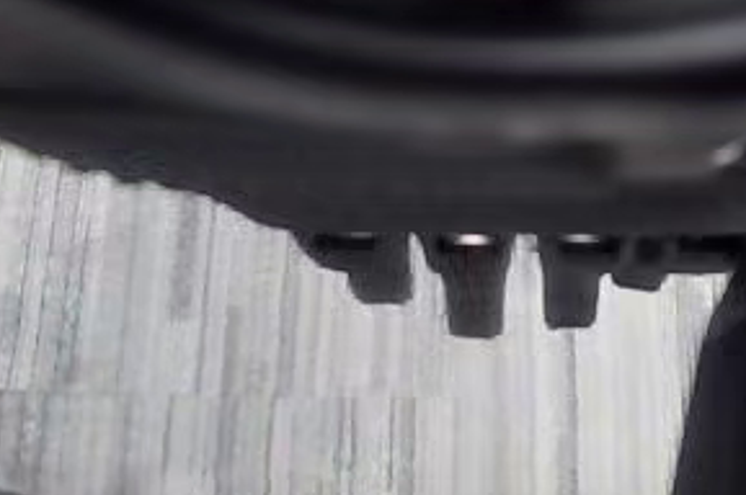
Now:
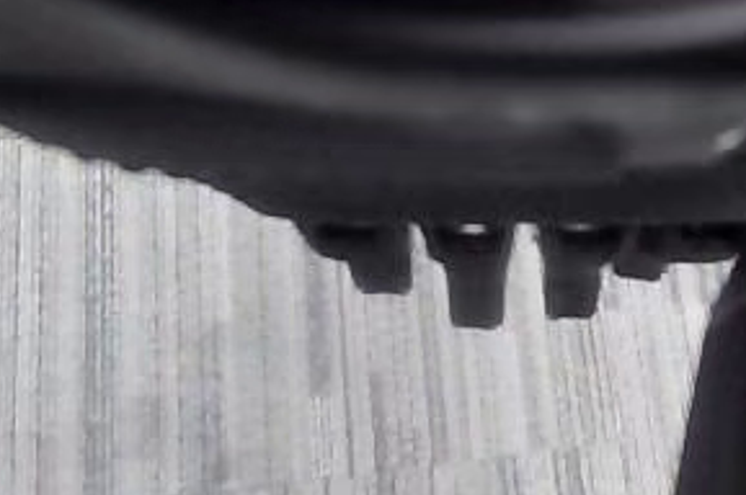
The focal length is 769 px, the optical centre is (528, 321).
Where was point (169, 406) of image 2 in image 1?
[31, 306]
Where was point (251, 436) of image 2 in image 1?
[106, 346]
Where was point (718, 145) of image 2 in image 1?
on the gripper
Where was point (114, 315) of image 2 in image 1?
out of view
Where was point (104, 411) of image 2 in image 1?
out of view
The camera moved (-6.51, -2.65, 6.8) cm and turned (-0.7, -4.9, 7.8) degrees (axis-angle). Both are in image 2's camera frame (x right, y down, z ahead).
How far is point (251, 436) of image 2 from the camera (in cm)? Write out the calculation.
Same point in image 1: (106, 346)
Lens distortion: small
Corrected for the turn = (106, 346) rotated by (0.7, 4.9, -7.8) degrees = (194, 386)
Disparity in x = 194 - 251 = -57 px
Pixels from centre = 194 - 528 = -334 px
Depth = (focal length * move right - pixels from centre * move ahead) / disparity = (769 * (-6.51) - (-334) * 6.8) / (-57) = (-5006.19 - (-2271.2)) / (-57) = -2734.99 / (-57) = 48.0 cm
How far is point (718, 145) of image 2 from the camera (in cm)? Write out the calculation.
Same point in image 1: it moves with the camera, so can't triangulate
Estimated depth ~ 5.2 cm
